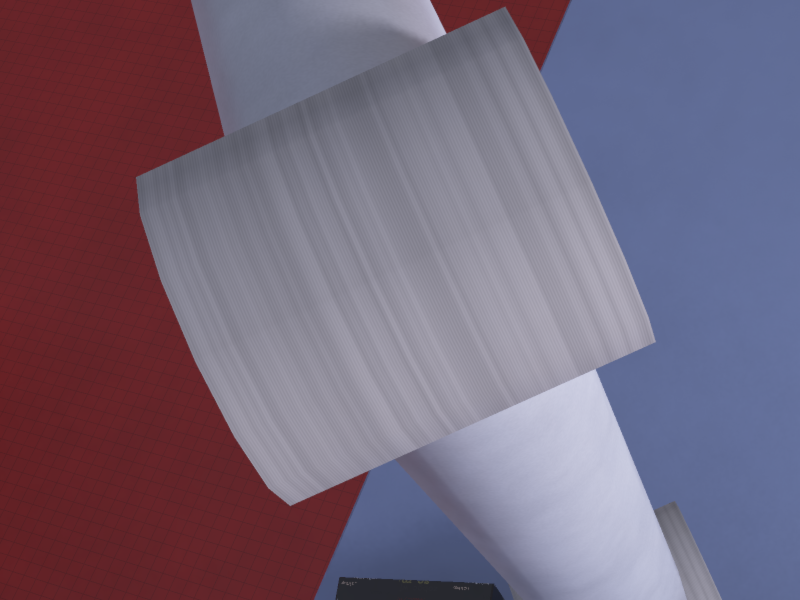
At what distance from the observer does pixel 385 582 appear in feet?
3.369

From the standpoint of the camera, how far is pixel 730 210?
1112mm

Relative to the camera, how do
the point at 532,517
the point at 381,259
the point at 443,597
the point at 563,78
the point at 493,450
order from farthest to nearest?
the point at 563,78 → the point at 443,597 → the point at 532,517 → the point at 493,450 → the point at 381,259

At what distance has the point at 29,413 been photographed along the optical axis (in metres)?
2.277

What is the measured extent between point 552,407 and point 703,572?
382 mm

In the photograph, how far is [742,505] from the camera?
3.352ft

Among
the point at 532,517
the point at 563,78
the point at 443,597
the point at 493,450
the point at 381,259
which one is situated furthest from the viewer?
the point at 563,78

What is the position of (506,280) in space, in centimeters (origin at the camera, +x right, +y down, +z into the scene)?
(1.9, -0.4, 35.6)

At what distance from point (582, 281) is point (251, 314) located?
0.060 meters

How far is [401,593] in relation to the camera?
1021 millimetres

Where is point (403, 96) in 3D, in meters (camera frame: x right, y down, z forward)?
(0.001, -0.037, 0.364)

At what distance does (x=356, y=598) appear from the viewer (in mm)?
1027

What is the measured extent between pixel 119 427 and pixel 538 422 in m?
1.831

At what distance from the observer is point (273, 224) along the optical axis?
1.175 ft

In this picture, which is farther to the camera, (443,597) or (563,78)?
(563,78)

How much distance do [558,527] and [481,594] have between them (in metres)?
0.490

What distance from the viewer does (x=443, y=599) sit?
39.87 inches

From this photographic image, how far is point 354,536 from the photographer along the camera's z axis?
1077 mm

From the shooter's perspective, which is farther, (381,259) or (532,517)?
(532,517)

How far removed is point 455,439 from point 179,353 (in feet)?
6.094

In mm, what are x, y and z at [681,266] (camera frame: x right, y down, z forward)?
(156, -19, 1103)

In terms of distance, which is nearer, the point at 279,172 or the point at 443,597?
the point at 279,172
